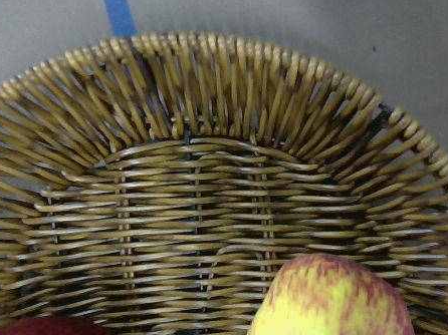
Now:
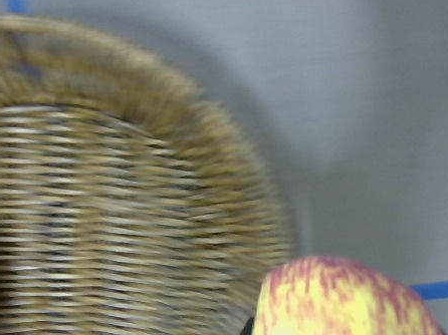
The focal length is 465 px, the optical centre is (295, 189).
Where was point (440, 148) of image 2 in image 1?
out of view
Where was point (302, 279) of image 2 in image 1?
moved
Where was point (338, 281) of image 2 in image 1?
moved
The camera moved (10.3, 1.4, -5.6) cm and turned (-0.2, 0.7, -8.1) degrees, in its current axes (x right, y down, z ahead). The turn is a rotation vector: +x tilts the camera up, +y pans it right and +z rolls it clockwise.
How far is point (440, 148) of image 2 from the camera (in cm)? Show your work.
In image 1: out of view, so can't triangulate
Estimated depth ~ 24.9 cm
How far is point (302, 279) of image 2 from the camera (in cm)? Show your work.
In image 1: it moved, so can't triangulate
Estimated depth ~ 13.0 cm
